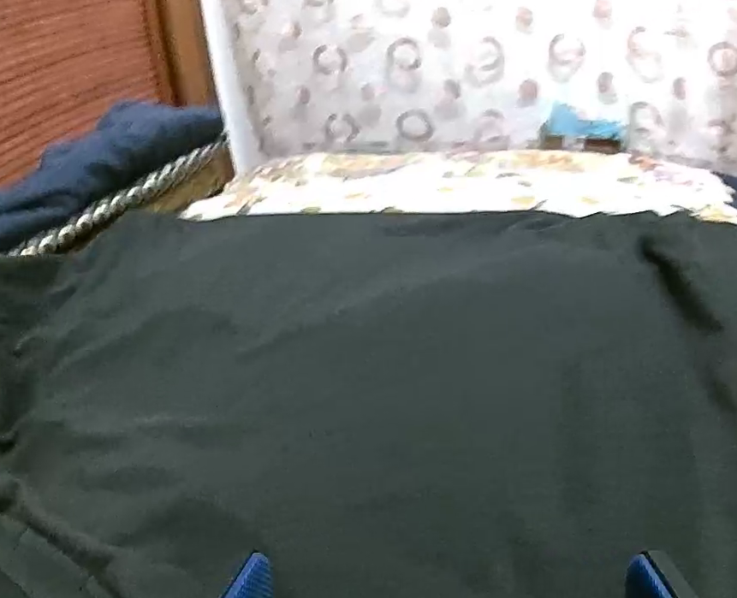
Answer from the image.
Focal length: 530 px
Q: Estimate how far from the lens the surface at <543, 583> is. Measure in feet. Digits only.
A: 0.3
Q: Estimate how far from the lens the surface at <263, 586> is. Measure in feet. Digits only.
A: 0.3
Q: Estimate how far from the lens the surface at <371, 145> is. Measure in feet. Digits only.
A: 7.0
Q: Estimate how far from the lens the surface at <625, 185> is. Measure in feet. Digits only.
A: 3.6
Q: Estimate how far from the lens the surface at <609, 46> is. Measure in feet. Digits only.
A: 5.3
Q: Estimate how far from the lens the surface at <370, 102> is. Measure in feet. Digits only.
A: 6.7
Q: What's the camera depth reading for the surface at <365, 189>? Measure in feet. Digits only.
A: 4.0
